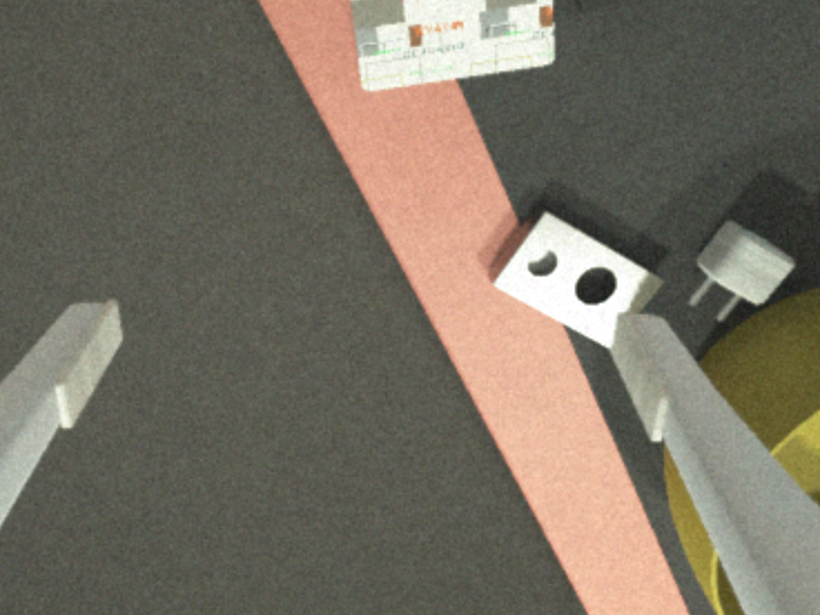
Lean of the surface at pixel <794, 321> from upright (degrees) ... 13°
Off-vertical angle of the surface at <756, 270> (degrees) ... 90°
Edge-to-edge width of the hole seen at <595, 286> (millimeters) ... 22 mm
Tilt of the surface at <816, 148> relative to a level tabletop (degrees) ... 0°
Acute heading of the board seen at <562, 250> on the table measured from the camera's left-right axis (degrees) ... 33°
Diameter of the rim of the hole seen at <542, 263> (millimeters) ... 16 mm
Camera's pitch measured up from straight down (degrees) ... 30°
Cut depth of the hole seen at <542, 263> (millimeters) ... 7 mm
